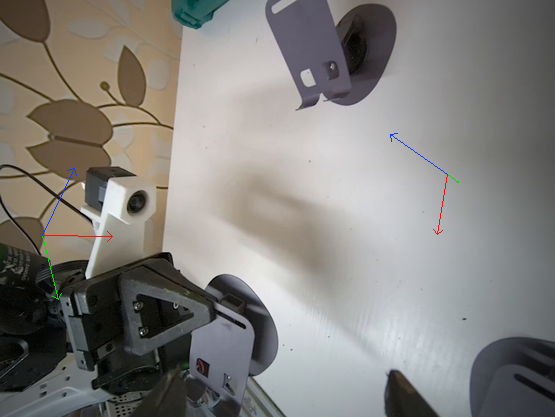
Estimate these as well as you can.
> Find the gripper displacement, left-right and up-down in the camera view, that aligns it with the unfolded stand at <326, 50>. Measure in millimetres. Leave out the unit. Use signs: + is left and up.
-33, +108
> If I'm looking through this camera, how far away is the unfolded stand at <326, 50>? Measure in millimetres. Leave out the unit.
221
